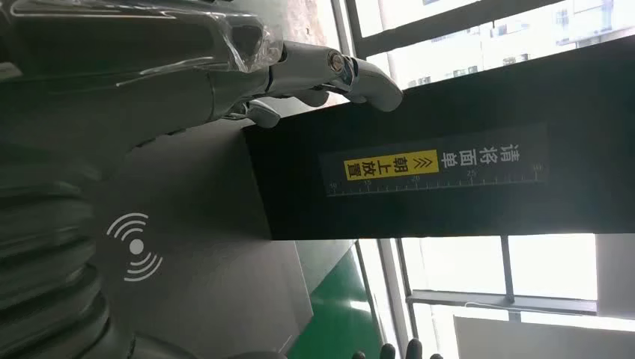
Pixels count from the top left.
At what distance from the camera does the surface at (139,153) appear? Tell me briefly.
I'd say 26.0 centimetres.
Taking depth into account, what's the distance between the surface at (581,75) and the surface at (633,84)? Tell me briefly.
My estimate is 3.0 centimetres.
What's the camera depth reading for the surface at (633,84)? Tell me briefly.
The camera is 22.1 centimetres from the surface at (633,84).
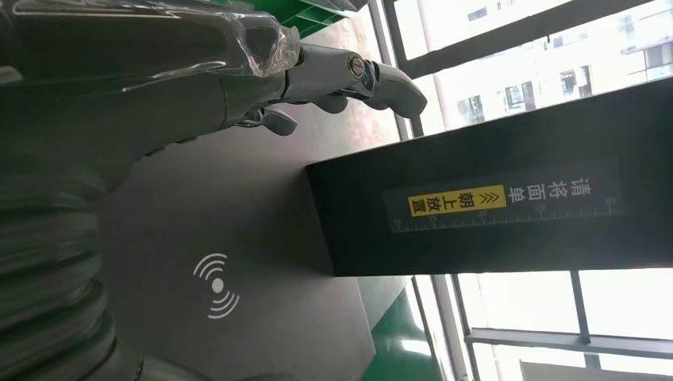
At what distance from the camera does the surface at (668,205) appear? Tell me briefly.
I'd say 25.4 centimetres.
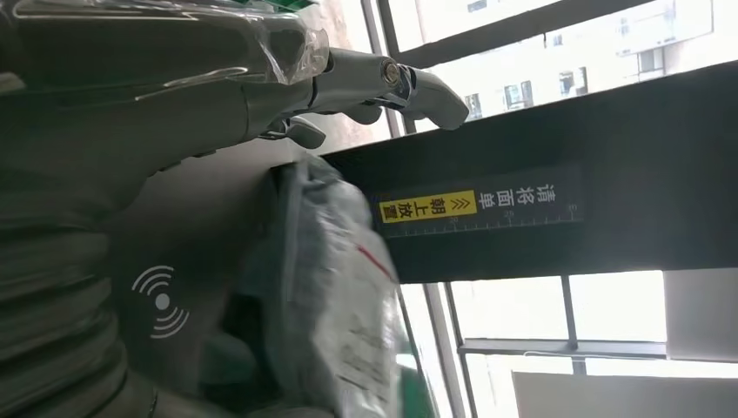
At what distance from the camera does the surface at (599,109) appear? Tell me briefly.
I'd say 27.6 centimetres.
